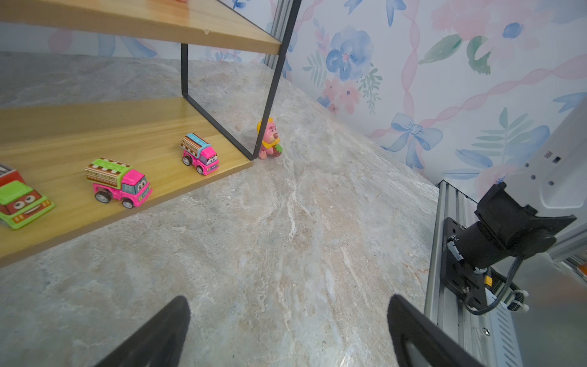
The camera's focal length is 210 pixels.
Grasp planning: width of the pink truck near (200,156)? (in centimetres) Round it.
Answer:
3 cm
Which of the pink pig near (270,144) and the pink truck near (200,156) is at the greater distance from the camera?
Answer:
the pink pig
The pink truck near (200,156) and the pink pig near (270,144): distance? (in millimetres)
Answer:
130 mm
